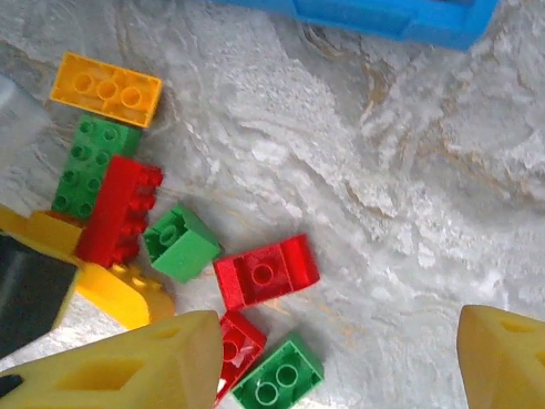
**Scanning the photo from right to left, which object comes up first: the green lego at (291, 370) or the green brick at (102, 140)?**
The green lego

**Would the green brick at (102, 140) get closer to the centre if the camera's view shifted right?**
No

